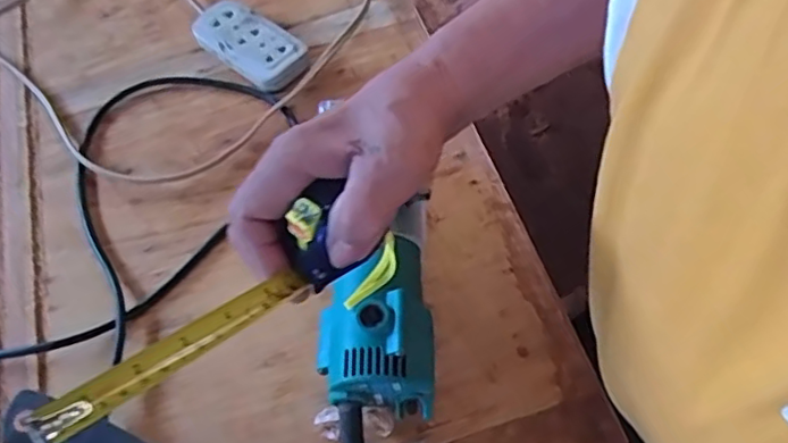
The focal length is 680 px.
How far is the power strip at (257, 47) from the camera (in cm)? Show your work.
Opposite edges: (205, 9), (296, 78)
Physical size ≈ 11.1 cm
Size in pixels = √((296 - 205)² + (78 - 9)²) = 114 px
Distance from the camera = focal length × physical size / size in pixels = 680 × 11.1 / 114 = 66.2 cm
